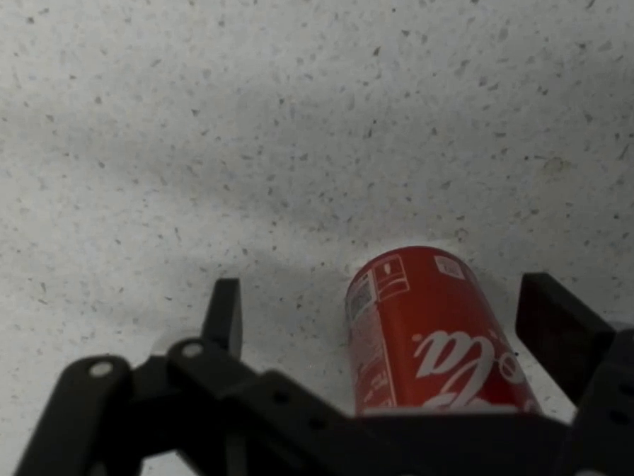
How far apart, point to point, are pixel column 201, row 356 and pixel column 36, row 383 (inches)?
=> ~7.8 in
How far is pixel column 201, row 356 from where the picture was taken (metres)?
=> Its depth is about 0.108 m.
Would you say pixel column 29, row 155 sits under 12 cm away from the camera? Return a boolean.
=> False
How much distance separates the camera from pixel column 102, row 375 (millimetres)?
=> That's 101 mm.
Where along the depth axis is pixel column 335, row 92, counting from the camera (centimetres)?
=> About 18.7 cm from the camera.
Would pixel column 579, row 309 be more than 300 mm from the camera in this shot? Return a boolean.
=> False
